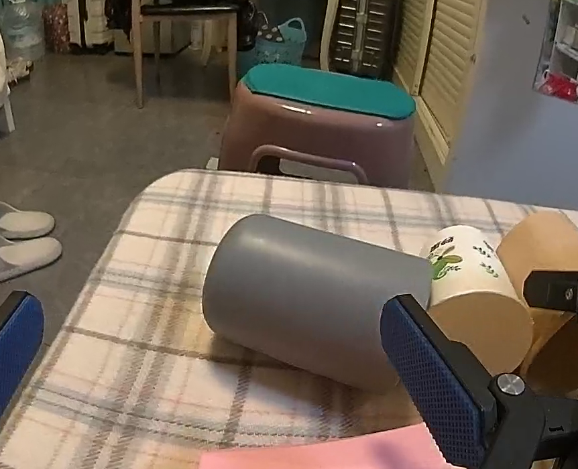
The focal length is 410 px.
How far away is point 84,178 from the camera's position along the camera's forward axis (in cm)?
118.9

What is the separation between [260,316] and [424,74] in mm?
1877

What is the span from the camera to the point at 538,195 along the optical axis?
4.022 ft

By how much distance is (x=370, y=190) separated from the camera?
14.21 inches

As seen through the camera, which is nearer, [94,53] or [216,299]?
[216,299]

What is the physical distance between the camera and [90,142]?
4.500 ft

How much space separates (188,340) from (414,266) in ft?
0.412

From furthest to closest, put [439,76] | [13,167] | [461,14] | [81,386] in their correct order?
[439,76]
[461,14]
[13,167]
[81,386]

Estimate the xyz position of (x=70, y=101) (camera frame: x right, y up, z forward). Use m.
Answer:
(-1.007, 0.608, 1.651)

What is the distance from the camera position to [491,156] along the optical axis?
45.66 inches

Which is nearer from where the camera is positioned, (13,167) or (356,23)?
(13,167)

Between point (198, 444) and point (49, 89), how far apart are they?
2.128m

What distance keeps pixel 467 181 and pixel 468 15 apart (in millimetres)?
583

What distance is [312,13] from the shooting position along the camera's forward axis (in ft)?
6.971

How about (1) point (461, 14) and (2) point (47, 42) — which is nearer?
(1) point (461, 14)

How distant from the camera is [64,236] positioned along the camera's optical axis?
38.37 inches

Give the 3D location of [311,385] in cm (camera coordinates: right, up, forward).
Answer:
(1.4, -8.0, 21.0)

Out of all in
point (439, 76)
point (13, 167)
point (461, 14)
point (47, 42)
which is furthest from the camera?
point (47, 42)

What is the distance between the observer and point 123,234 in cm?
28.1

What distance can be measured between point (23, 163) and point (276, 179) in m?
1.248

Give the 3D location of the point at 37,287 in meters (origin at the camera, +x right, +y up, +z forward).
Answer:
(-0.571, -0.139, 0.826)

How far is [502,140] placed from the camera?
1.121 metres

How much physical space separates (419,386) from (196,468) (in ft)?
0.396
